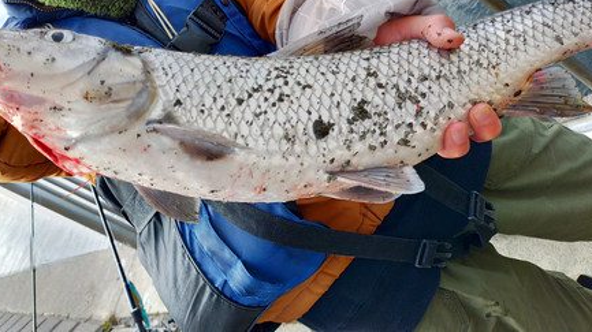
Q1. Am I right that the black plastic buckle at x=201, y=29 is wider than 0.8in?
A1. Yes

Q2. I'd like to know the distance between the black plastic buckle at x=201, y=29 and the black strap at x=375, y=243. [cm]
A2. Approximately 34cm

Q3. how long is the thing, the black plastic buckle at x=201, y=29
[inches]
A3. Approximately 3in

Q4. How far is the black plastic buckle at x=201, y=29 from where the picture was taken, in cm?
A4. Approximately 57cm

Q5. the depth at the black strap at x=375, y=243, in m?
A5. Approximately 0.57m

